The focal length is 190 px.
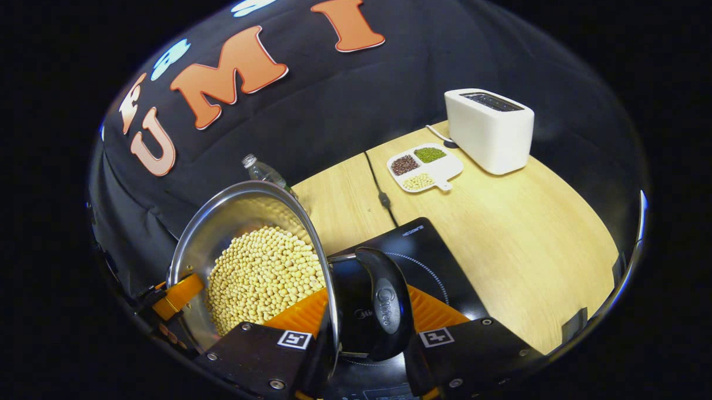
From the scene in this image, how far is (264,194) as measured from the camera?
0.178 meters

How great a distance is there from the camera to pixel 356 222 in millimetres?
402

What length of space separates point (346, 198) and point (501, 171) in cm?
36.0

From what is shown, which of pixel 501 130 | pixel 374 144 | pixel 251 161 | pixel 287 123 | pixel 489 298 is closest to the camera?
pixel 489 298

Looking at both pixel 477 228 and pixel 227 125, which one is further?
pixel 227 125

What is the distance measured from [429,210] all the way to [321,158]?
0.420 metres

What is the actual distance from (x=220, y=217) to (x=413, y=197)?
0.341 m

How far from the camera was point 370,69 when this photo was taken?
0.426m

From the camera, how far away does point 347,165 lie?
0.569 metres

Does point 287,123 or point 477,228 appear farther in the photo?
point 287,123

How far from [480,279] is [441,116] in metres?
0.632

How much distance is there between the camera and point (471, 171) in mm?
349

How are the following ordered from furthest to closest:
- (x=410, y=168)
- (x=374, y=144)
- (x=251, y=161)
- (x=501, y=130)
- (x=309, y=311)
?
1. (x=374, y=144)
2. (x=410, y=168)
3. (x=251, y=161)
4. (x=501, y=130)
5. (x=309, y=311)

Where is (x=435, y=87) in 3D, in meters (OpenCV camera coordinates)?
(0.266, -0.440, 0.499)

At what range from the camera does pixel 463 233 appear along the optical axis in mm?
270

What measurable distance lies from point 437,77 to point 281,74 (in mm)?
494

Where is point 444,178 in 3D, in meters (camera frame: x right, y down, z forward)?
(0.181, -0.050, 0.354)

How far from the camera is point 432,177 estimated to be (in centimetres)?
37.2

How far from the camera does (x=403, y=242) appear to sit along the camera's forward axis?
261 mm

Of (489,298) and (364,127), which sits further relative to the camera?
(364,127)

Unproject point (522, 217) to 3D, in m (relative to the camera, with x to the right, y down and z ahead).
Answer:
(0.285, 0.032, 0.230)

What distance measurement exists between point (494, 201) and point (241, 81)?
696 millimetres

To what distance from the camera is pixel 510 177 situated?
290mm
